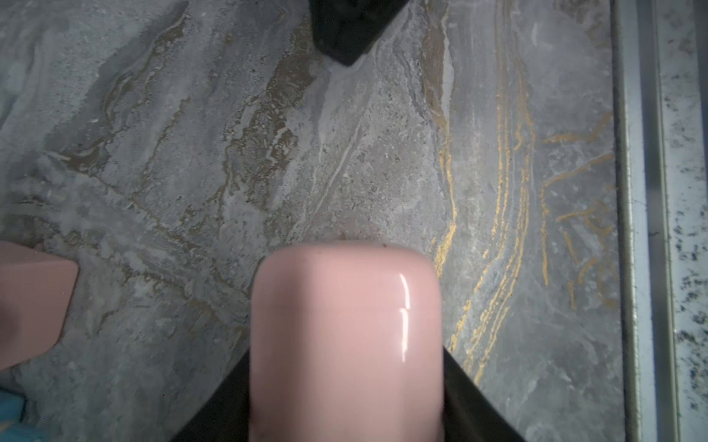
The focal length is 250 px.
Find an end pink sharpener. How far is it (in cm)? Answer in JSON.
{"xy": [347, 327], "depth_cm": 6.3}
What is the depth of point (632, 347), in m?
0.13
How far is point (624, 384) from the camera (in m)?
0.13
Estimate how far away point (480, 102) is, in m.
0.15
